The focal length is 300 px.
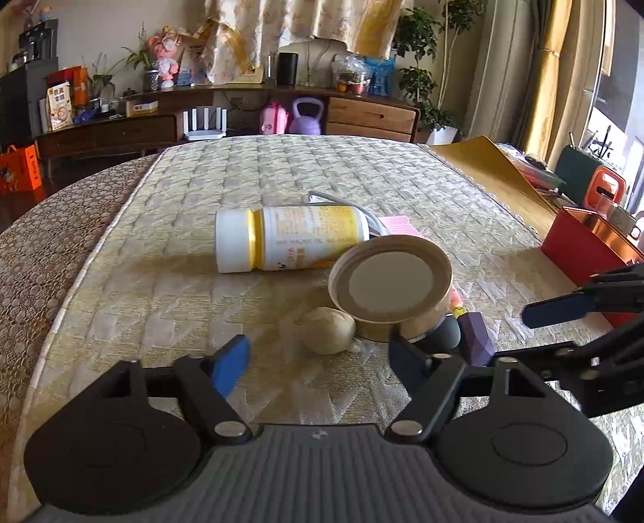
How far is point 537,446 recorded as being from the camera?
0.043 meters

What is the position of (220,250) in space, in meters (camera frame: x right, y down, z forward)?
(-0.063, -0.011, 0.188)

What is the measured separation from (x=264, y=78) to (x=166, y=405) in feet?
6.274

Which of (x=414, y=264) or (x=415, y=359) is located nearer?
(x=415, y=359)

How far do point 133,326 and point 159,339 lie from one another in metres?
0.023

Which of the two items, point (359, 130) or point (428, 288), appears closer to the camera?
point (428, 288)

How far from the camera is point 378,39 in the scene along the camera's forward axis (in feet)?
4.480

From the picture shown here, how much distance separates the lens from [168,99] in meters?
1.401

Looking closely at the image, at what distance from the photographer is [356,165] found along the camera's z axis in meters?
0.437

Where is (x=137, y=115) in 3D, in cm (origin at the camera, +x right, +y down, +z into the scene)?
(-105.1, -88.5, 134.8)

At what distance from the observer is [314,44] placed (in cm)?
149.3

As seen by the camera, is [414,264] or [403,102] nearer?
[414,264]

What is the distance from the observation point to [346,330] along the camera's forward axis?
0.511 feet

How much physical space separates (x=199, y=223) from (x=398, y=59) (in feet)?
6.187

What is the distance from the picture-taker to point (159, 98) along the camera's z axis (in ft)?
4.552

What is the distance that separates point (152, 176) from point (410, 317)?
0.361 meters

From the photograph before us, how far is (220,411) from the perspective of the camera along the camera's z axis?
6.5 centimetres

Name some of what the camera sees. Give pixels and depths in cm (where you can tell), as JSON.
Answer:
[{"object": "red open box", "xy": [580, 250]}, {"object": "yellow label", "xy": [290, 243], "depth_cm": 19.7}, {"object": "tilted gold round tin", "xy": [389, 281], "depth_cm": 17.9}, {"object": "quilted tablecloth", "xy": [281, 169], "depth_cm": 38.9}]
